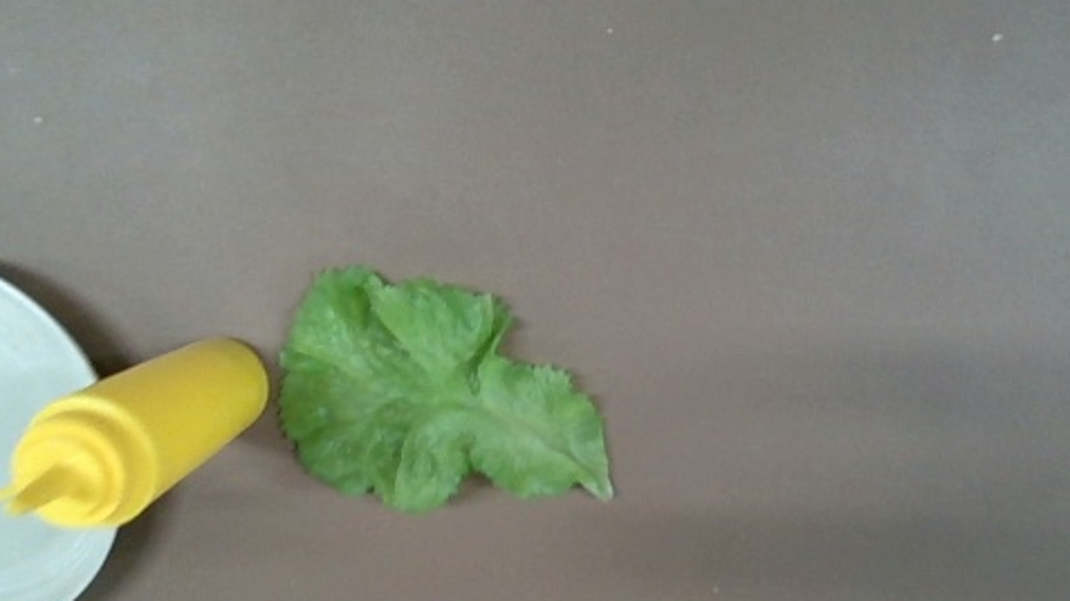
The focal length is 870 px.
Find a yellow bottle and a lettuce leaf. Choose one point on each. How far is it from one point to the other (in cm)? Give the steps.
Yellow bottle: at (142, 433), depth ≈ 29.3 cm
Lettuce leaf: at (436, 395), depth ≈ 41.2 cm
Offset across the image ≈ 9.3 cm
Depth offset = 41.2 − 29.3 = 11.9 cm
Straight-line distance = √(offset across the image² + depth offset²) = √(9.3² + 11.9²) = 15.1 cm
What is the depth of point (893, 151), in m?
0.384
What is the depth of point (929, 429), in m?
0.413
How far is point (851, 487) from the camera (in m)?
0.422
